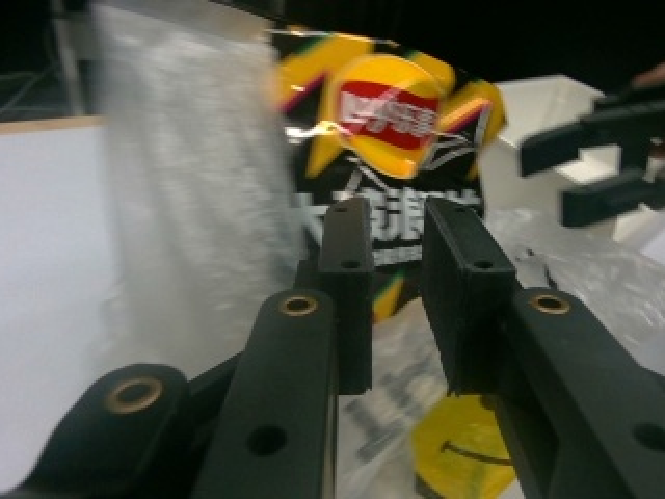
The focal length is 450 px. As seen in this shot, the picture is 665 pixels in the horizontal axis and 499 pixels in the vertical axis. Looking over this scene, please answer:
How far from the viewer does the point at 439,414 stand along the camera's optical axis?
20.5 centimetres

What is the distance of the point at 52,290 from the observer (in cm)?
28.2

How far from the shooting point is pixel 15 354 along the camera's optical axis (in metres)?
0.246

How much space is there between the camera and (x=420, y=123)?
202mm

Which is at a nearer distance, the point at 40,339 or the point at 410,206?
the point at 410,206

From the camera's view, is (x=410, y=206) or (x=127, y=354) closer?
(x=410, y=206)

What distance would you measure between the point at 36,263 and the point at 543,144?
1.050ft

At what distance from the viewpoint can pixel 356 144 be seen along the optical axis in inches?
7.66

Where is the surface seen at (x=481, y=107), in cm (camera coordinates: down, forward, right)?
(-6.8, 21.1, 7.1)

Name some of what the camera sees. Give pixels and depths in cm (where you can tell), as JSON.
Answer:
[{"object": "packet", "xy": [393, 115], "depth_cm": 19.8}, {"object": "bag", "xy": [185, 198]}]

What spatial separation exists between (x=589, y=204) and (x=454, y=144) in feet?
0.243

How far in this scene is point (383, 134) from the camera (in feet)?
0.648

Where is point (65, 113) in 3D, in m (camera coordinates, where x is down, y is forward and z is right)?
(-0.480, 1.654, -0.938)

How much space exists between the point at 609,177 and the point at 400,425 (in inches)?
6.12

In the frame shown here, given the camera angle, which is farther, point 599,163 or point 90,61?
point 90,61

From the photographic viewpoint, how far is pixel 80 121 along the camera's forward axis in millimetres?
475

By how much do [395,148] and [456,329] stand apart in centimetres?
13.4

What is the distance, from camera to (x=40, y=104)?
1719 millimetres
